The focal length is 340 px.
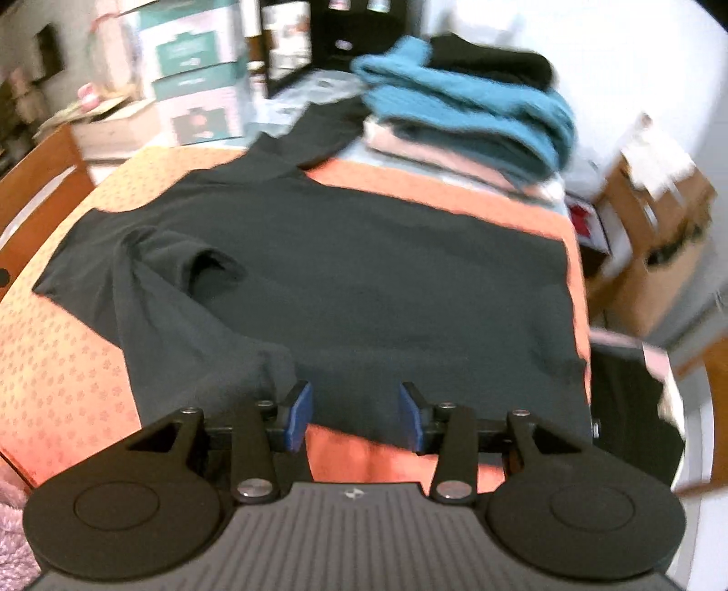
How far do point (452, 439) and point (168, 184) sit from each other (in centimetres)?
55.0

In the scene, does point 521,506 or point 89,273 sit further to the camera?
point 89,273

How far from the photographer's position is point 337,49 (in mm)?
760

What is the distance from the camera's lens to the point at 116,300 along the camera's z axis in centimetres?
28.1

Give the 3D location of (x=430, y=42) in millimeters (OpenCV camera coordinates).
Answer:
(128, -465, 445)

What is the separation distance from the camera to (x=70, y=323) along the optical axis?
303 mm

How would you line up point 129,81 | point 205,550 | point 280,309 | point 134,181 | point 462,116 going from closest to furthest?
point 205,550 → point 280,309 → point 462,116 → point 134,181 → point 129,81

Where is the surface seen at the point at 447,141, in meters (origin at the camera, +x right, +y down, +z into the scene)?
(0.127, -0.233, 0.420)

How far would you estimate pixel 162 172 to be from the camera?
0.479 metres

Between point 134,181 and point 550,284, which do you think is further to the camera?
point 134,181

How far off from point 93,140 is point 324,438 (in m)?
3.381

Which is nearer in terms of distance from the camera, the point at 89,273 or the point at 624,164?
the point at 89,273

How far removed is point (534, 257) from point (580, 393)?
16.4 cm

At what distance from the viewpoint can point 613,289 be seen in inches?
29.16

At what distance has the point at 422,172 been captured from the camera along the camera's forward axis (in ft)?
1.531

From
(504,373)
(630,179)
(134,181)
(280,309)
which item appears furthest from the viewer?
(630,179)

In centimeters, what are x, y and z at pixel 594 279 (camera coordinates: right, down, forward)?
(68.9, -8.5, 80.6)

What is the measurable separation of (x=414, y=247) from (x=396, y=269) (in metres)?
0.040

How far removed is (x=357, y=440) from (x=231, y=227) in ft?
0.931

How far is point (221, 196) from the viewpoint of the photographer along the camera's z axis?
0.416 meters

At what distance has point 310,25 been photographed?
2.176 feet

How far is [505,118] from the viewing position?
354 millimetres

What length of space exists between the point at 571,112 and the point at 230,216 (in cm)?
50.3
